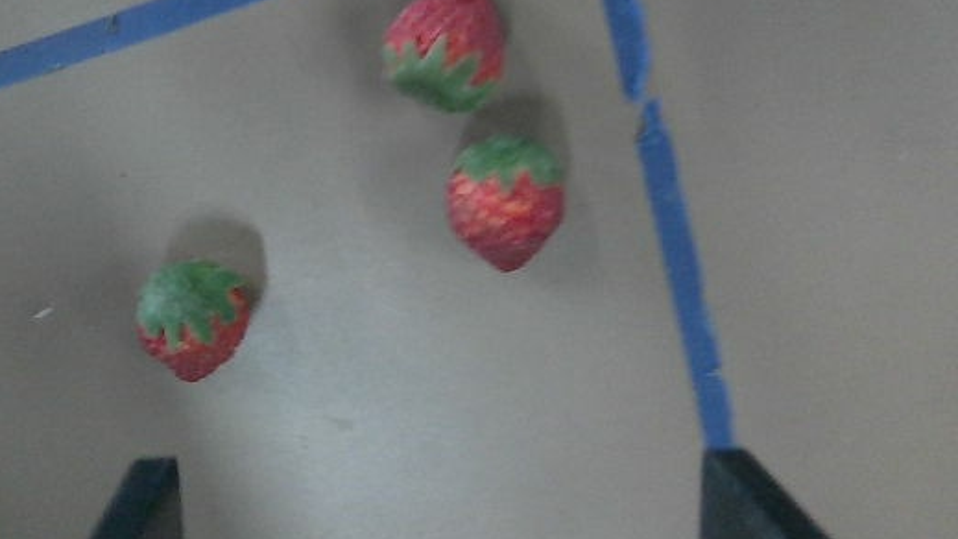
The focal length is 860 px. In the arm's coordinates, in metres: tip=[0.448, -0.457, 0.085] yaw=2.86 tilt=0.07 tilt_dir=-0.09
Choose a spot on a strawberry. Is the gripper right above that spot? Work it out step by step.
Strawberry: pixel (504, 191)
Where the gripper would land: (437, 323)
Error right in the image ~ 0.018 m
Error up in the image ~ 0.044 m
Image right, in the arm's axes = (cos(yaw), sin(yaw)) = (cos(2.86), sin(2.86)) = (-0.961, 0.278)
Image up, in the arm's axes = (-sin(yaw), cos(yaw)) = (-0.278, -0.961)
Move = error right * image right + error up * image up = 0.018 * (-0.961, 0.278) + 0.044 * (-0.278, -0.961) = (-0.030, -0.037) m
New position = tip + move = (0.448, -0.457) + (-0.030, -0.037) = (0.418, -0.494) m
Length of the move = sqrt((-0.030)**2 + (-0.037)**2) = 0.048 m
Lined up (within 0.02 m)? 0.048 >= 0.02, so no
